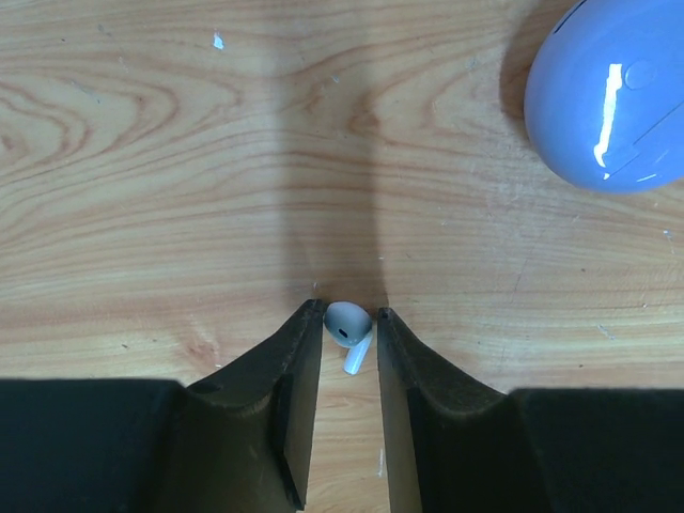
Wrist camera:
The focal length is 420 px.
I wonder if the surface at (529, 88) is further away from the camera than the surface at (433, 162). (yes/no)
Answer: no
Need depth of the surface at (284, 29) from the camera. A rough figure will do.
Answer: 4 inches
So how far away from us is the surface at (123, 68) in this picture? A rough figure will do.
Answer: 4 inches
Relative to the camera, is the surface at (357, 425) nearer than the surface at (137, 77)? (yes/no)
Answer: no
